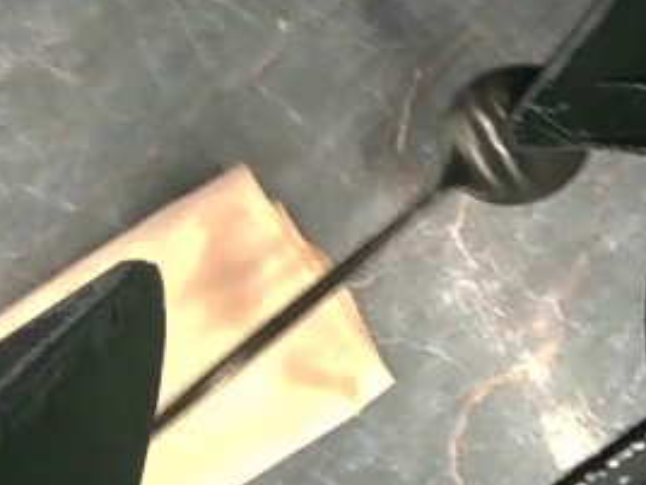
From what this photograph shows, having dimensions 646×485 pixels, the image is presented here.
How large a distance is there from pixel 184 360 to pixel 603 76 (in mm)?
176

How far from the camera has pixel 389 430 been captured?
0.411 metres

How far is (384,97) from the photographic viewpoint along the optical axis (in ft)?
1.335

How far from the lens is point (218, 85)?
39.5 cm

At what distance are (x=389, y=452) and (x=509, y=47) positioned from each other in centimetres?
16.7

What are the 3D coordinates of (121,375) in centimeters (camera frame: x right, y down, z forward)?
(-2.4, 1.6, 12.9)

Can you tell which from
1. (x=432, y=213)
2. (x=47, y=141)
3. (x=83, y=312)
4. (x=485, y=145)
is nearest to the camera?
(x=83, y=312)

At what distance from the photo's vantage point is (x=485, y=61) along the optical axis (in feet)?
1.357

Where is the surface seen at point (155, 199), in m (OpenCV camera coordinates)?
(-0.061, -0.017, 0.393)

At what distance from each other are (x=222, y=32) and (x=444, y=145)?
100 mm

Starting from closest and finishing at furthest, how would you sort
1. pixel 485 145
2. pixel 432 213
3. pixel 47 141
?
pixel 485 145
pixel 47 141
pixel 432 213

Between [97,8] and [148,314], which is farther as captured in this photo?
[97,8]

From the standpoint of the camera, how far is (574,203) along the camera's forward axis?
422 millimetres

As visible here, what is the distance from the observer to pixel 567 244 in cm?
42.1

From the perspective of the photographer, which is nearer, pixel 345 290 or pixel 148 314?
pixel 148 314

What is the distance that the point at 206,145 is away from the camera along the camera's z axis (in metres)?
0.395

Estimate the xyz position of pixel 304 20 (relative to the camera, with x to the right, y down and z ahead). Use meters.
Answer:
(-0.007, -0.086, 0.400)

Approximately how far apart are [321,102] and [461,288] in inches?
3.61

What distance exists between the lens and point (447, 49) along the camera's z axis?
0.410 meters

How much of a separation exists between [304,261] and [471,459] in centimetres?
10.9

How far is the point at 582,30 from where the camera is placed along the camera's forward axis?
1.026 ft

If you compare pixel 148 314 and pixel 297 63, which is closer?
pixel 148 314

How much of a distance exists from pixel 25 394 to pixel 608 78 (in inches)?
10.03
